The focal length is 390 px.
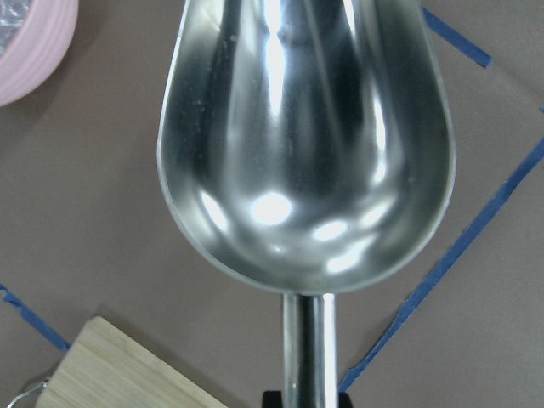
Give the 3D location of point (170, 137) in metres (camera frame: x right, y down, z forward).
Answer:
(-0.035, -0.022, 0.132)

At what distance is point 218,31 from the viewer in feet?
0.458

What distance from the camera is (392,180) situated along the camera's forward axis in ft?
0.428

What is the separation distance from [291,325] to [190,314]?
0.233 metres

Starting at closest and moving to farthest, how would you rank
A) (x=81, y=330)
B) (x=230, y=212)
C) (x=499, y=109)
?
(x=230, y=212), (x=499, y=109), (x=81, y=330)

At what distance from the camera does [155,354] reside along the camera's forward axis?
0.327 meters

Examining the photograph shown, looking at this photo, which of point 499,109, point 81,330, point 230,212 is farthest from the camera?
point 81,330

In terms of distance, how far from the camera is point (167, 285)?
0.327m

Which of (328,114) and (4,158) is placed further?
(4,158)

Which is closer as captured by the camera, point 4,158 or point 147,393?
point 147,393

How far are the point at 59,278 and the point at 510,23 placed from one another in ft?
1.382

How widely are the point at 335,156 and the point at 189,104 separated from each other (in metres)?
0.053

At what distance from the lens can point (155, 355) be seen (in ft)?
1.074

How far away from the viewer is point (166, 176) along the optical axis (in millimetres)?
129

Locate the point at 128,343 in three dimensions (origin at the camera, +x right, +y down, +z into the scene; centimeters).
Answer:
(-11.7, 11.5, 31.9)

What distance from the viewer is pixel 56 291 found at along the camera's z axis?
335 millimetres

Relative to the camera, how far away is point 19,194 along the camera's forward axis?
1.107 feet

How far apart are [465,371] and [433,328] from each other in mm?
41

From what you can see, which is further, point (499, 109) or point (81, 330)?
point (81, 330)

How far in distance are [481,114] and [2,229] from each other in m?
0.408

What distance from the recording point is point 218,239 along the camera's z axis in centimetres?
12.7

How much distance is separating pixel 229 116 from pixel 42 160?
0.269 meters

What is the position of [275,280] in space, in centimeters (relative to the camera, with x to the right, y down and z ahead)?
(0.1, 2.5, 12.4)
